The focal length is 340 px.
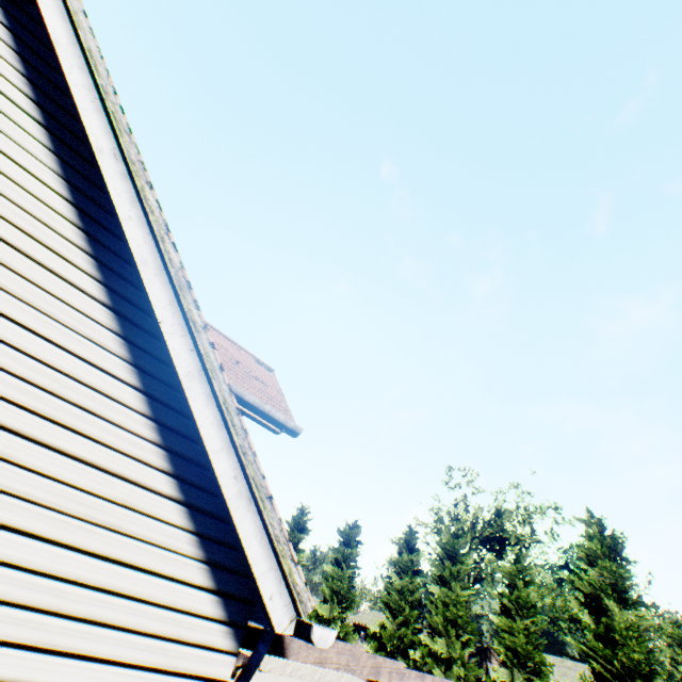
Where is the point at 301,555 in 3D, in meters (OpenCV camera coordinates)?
(-4.82, 25.88, 41.09)

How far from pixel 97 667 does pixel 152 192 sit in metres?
3.52

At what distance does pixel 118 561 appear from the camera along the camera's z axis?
2.45 m

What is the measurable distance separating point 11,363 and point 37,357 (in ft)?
0.48

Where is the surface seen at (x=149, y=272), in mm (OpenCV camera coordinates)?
(-1600, -575, 2852)

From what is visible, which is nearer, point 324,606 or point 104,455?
point 104,455

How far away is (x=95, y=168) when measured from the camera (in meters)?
3.23

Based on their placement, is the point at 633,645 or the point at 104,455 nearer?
the point at 104,455

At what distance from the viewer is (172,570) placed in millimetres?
2645

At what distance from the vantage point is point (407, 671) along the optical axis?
4066mm

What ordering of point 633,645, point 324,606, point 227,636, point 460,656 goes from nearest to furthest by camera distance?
1. point 227,636
2. point 633,645
3. point 460,656
4. point 324,606

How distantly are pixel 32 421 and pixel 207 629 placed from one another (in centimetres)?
205

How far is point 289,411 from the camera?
5.43 m

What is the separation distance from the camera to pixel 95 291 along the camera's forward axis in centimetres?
290

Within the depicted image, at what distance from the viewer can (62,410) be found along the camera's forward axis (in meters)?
2.50

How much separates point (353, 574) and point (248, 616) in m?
37.7

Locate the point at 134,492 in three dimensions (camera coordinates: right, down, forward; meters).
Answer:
(-1.60, 1.18, 2.64)

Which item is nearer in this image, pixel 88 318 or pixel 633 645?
pixel 88 318

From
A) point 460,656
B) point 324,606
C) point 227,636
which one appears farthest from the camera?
point 324,606

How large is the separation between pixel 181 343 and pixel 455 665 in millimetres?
31969

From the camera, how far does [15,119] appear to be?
2893 millimetres

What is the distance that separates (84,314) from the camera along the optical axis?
110 inches

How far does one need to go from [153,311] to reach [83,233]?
101 cm
